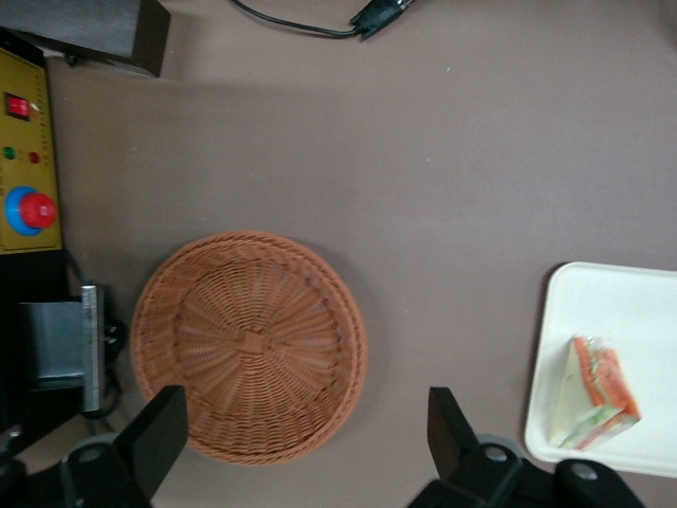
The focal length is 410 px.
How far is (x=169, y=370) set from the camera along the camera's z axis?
538 mm

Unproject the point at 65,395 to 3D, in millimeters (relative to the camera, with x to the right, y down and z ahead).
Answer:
(-362, 178, 534)

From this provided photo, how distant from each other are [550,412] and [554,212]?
0.263 m

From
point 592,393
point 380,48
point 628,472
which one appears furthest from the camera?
point 628,472

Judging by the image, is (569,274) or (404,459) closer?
(569,274)

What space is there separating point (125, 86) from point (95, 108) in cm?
5.0

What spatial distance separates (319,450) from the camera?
0.564 meters

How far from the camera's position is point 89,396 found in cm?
48.3

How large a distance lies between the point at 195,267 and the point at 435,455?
0.441 m

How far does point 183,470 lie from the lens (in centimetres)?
57.7

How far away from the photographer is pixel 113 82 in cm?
53.1

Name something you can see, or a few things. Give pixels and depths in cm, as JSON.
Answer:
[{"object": "cream tray", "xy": [624, 302], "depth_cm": 52.2}, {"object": "sandwich", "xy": [595, 393], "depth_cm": 45.4}, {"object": "round reddish-brown wicker basket", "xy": [249, 339], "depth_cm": 53.4}, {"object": "red button", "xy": [26, 210], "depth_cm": 46.7}]

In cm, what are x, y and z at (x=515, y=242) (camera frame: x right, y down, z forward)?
(22.3, -2.1, 52.4)

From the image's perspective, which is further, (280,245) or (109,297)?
(109,297)

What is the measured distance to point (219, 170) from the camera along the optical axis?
1.752 ft

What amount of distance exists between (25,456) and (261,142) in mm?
560

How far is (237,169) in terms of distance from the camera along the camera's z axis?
533 millimetres

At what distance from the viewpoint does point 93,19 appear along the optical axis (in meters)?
0.460
